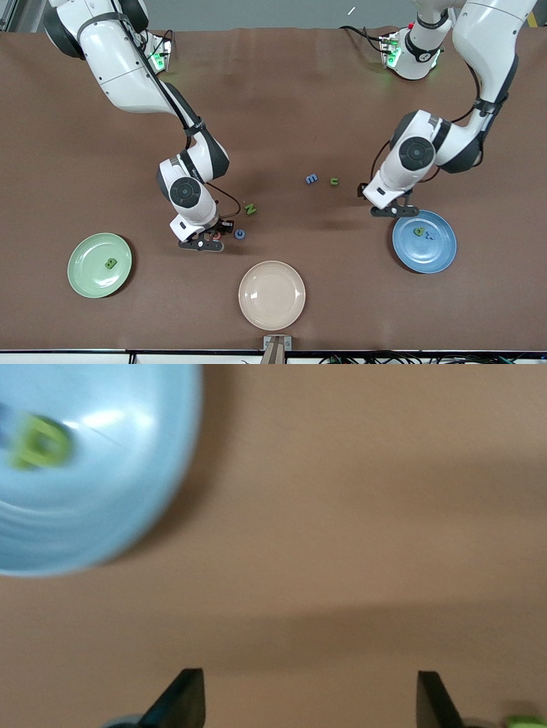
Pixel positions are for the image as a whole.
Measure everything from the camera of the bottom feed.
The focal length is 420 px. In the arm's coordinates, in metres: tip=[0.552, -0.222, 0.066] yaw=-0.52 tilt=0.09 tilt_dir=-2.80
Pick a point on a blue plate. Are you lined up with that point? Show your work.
Blue plate: at (105, 504)
Spot straight below the gripper: (325, 631)
Gap right in the image ≈ -0.112 m
Gap up in the image ≈ 0.074 m
Image right, in the arm's axes = (cos(yaw), sin(yaw)) = (cos(-0.52), sin(-0.52)) = (0.868, -0.497)
Image up, in the arm's axes = (-sin(yaw), cos(yaw)) = (0.497, 0.868)
Move = gap right × image right + gap up × image up = -0.112 × (0.868, -0.497) + 0.074 × (0.497, 0.868) = (-0.060, 0.120) m
Target = tip + move = (0.552, -0.222) + (-0.060, 0.120) = (0.492, -0.102) m
Length of the move = √((-0.060)² + 0.120²) = 0.134 m
Lined up (within 0.02 m)? 0.134 ≥ 0.02, so no
